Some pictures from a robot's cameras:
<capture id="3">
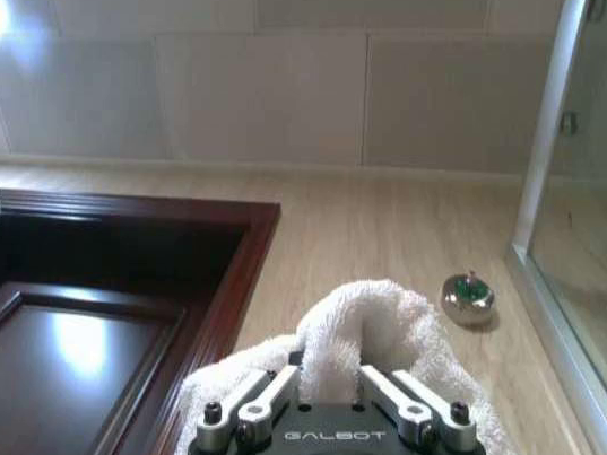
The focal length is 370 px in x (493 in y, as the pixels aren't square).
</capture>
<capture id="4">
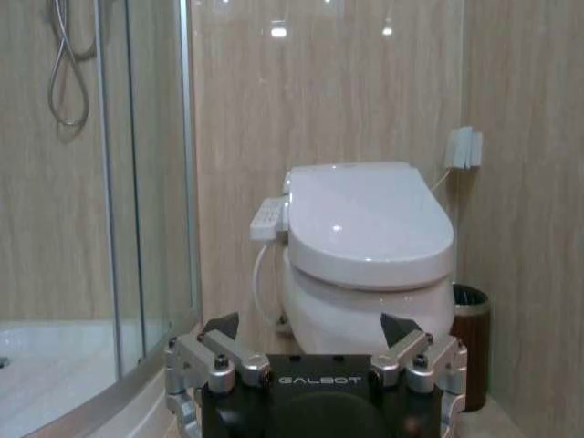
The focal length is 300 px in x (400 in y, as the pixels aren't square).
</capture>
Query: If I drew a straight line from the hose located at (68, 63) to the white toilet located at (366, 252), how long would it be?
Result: About 135.4 cm
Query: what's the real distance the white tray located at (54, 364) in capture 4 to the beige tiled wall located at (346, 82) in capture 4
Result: About 135.9 cm
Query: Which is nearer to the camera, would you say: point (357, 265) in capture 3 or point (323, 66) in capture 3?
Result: Point (357, 265) in capture 3
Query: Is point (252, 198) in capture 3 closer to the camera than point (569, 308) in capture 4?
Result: No
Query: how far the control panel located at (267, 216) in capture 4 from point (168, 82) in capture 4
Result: About 72.2 cm
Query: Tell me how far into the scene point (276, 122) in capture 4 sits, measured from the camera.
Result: About 122.9 cm
